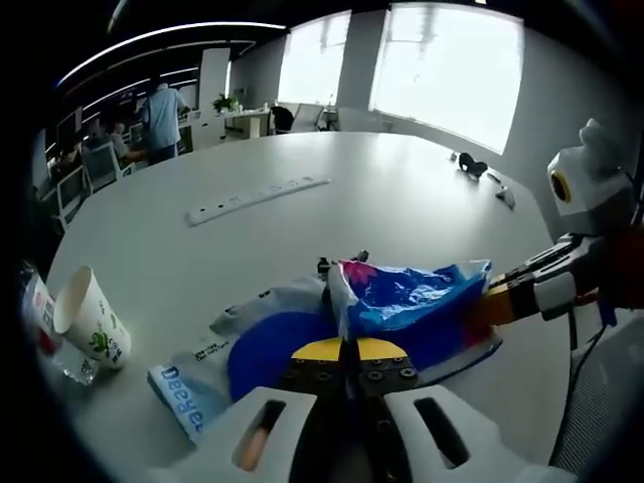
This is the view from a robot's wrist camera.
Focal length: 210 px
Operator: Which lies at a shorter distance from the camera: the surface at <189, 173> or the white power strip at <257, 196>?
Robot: The white power strip at <257, 196>
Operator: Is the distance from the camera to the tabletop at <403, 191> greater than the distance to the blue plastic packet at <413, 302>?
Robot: Yes
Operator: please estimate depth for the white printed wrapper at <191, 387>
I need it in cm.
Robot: About 10 centimeters
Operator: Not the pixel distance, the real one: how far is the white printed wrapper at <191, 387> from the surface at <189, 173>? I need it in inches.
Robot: About 21 inches
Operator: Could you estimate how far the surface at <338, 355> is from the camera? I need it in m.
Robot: About 0.09 meters
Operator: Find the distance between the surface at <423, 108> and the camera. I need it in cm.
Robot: About 191 centimeters
